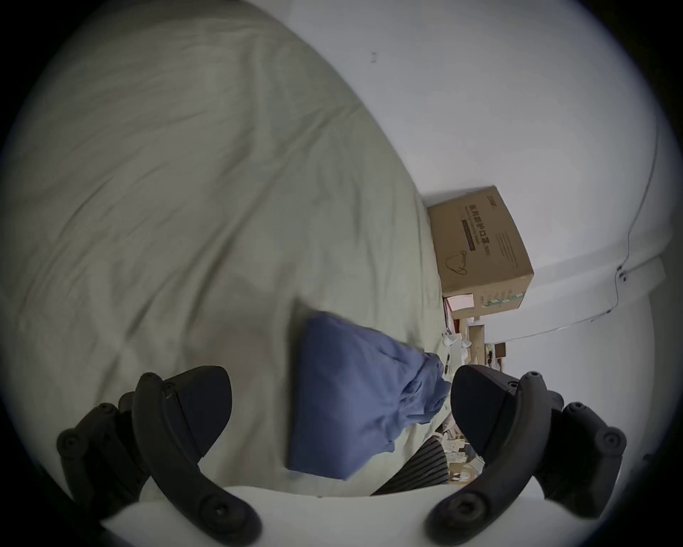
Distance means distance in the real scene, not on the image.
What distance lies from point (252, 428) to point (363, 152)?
0.540 meters

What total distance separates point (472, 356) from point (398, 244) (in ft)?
5.601

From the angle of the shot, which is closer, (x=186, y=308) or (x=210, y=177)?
(x=186, y=308)

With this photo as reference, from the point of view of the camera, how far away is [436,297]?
29.90 inches

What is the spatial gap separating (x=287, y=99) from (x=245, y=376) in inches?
14.91

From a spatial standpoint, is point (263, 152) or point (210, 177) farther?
point (263, 152)

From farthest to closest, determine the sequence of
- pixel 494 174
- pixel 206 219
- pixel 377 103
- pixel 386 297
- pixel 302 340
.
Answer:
1. pixel 494 174
2. pixel 377 103
3. pixel 386 297
4. pixel 302 340
5. pixel 206 219

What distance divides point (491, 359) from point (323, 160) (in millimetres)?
3267

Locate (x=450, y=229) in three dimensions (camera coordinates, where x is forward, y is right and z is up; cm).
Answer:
(103.9, 62.3, 25.6)

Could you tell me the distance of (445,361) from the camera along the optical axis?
2.492 feet

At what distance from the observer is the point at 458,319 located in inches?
50.21

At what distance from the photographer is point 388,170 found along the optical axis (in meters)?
0.598

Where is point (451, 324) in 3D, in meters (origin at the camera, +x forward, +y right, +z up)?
(1.030, 0.628, -0.289)

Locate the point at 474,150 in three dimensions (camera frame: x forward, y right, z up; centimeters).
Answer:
(77.7, 69.3, 65.0)

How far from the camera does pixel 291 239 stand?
19.5 centimetres

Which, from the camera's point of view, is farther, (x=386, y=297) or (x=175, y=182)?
(x=386, y=297)

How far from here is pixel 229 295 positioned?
133 millimetres

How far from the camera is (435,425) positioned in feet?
1.637

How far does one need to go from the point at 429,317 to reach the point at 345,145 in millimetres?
540

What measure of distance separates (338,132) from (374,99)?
1.838ft

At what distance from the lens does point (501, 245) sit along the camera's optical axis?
81.1cm

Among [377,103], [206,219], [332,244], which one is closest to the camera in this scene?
[206,219]

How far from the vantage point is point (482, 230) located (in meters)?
0.909
